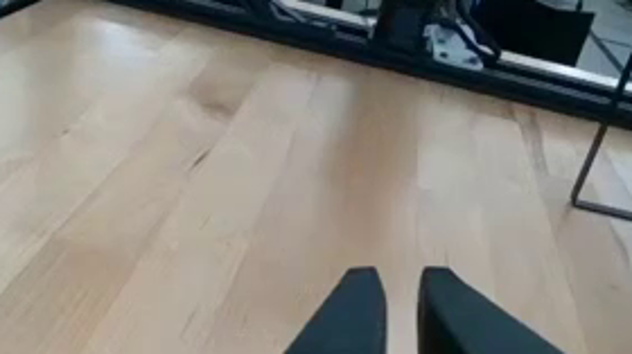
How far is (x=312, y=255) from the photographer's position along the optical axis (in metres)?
0.408

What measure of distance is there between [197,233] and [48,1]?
1.392 ft

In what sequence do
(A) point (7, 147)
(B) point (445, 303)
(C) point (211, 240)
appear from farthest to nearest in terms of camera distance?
(A) point (7, 147) → (C) point (211, 240) → (B) point (445, 303)

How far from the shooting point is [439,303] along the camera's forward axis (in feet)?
0.295

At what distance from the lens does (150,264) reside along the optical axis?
37.0 cm

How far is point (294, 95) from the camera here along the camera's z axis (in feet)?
2.047

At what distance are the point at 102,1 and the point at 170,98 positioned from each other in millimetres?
242

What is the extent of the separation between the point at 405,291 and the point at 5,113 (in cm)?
29.0

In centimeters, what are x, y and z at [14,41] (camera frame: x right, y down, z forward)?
(-25.0, -11.2, 60.4)

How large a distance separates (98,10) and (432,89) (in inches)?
13.32

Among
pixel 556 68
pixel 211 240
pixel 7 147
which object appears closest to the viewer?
pixel 211 240

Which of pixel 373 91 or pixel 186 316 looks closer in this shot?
pixel 186 316

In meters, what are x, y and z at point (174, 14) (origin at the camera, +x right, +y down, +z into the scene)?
(-0.146, -0.168, 0.756)

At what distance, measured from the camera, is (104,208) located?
1.334 feet

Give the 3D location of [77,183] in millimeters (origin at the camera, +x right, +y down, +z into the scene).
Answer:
(-139, 4, 426)

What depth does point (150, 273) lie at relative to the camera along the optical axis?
363mm

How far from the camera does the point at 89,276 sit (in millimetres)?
351

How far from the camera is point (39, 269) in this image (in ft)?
1.144

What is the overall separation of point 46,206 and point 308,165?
0.598 ft

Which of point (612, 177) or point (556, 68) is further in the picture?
point (556, 68)

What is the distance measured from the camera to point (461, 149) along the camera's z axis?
59.3 cm

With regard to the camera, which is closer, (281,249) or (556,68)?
(281,249)

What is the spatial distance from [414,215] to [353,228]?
5.2cm
